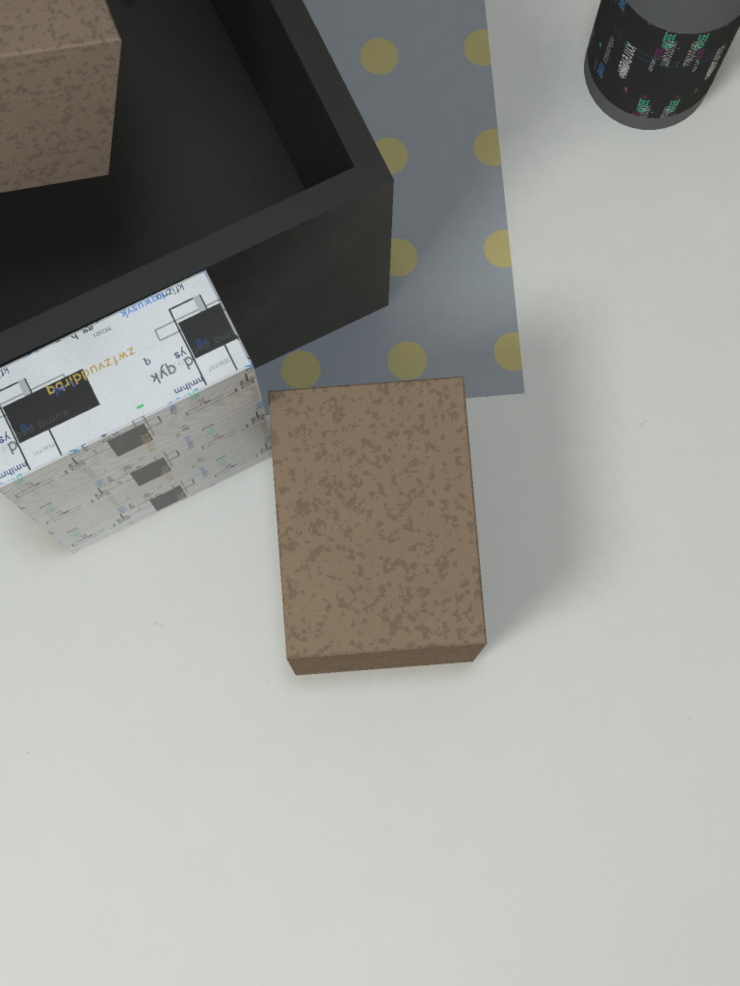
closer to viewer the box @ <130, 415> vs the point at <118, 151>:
box @ <130, 415>
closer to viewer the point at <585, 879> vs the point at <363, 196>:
point at <363, 196>
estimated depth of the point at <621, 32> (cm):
76
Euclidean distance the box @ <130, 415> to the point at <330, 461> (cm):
10
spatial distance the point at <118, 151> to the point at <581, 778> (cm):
33
